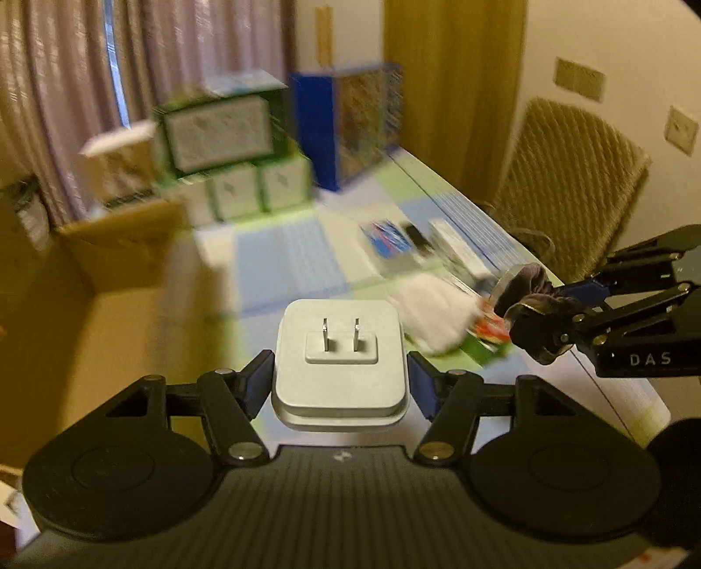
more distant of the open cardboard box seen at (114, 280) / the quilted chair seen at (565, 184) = quilted chair
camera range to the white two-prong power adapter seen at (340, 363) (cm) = 13
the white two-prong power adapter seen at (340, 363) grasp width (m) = 0.05
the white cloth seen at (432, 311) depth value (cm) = 34
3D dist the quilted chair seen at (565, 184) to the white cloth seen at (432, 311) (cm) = 72
